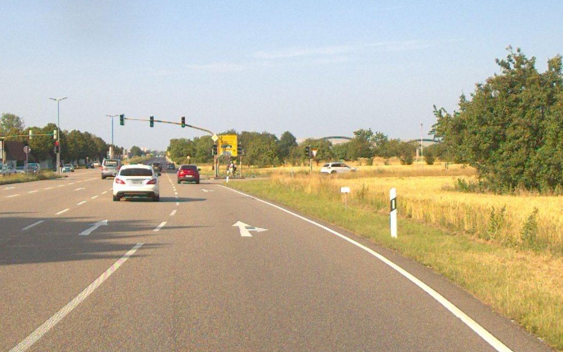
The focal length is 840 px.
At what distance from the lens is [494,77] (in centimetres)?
3437

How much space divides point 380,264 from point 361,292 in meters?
2.97

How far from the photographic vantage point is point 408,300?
979cm

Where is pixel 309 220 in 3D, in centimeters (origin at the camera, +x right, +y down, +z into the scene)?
(76, 119, 2360)

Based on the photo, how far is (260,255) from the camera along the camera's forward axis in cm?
1434

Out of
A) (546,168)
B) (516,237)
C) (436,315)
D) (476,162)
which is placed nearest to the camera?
(436,315)

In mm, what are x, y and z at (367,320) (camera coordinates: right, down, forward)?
(855, 1378, 8500)

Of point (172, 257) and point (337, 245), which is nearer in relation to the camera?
point (172, 257)

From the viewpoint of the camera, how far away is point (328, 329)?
7.96 metres

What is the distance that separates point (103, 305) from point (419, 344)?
356 cm

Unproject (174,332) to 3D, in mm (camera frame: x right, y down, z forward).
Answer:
(-991, 1377, 7733)

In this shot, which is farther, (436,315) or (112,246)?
(112,246)

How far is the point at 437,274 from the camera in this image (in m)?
12.2

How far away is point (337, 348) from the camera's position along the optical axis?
283 inches

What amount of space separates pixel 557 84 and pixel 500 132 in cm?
290

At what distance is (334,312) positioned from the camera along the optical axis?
8.88 meters

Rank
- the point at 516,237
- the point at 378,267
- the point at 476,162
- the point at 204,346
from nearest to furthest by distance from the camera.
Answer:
the point at 204,346, the point at 378,267, the point at 516,237, the point at 476,162

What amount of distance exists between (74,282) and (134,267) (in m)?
1.74

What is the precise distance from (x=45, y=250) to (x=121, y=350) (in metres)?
8.16

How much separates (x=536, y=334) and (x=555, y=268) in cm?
534

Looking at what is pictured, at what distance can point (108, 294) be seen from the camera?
9776 millimetres

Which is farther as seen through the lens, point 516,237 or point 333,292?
point 516,237

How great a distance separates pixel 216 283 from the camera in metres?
10.8
